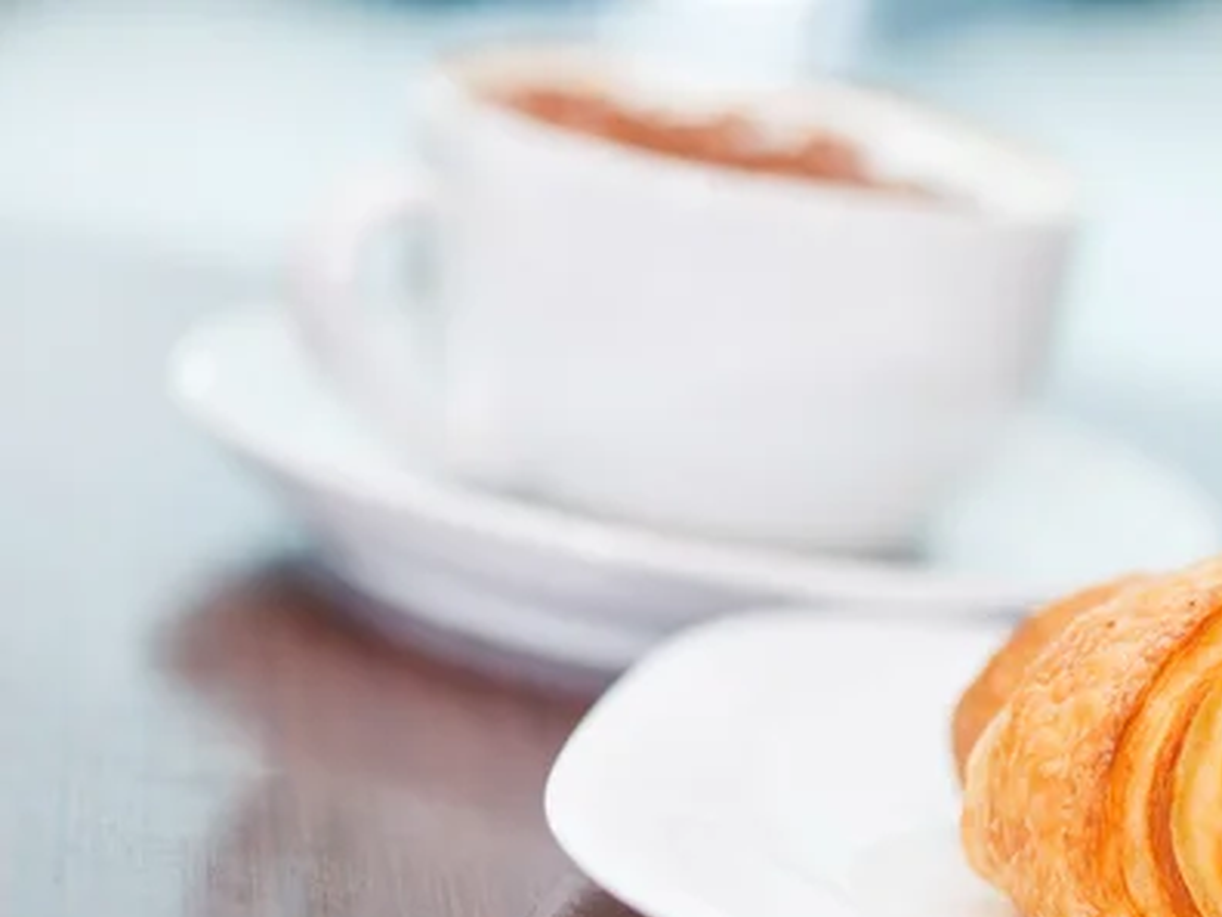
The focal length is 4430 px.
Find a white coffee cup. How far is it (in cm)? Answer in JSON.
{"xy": [692, 307], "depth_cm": 64.5}
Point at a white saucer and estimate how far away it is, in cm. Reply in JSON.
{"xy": [652, 572], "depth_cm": 61.0}
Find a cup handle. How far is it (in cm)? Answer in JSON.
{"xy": [350, 301], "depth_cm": 67.7}
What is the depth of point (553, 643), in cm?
62.2
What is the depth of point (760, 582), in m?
0.62
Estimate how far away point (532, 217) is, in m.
0.65
